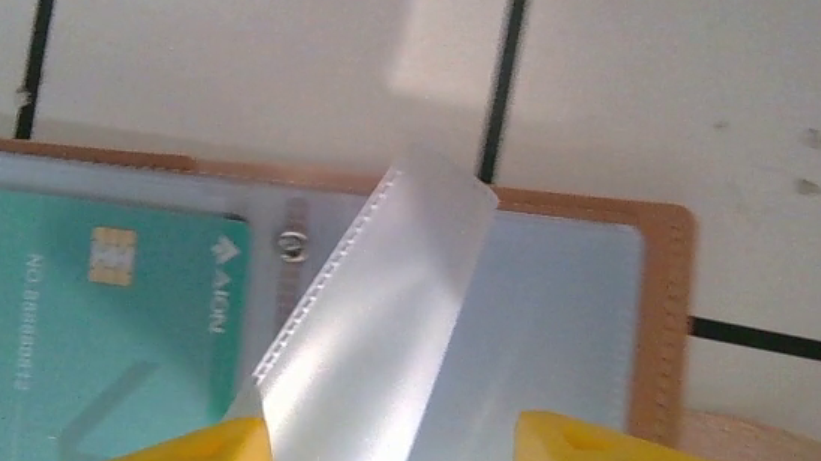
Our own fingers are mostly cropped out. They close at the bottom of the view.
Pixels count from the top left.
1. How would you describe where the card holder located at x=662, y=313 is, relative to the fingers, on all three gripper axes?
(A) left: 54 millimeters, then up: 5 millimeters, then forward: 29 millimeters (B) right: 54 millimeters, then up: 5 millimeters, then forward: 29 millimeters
(B) right: 54 millimeters, then up: 5 millimeters, then forward: 29 millimeters
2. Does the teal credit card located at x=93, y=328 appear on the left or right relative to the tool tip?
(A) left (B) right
(A) left
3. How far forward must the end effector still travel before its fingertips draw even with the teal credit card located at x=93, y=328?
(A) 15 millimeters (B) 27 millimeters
(B) 27 millimeters
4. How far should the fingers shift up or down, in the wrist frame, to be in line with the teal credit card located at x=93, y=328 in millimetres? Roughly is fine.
up: 3 millimeters
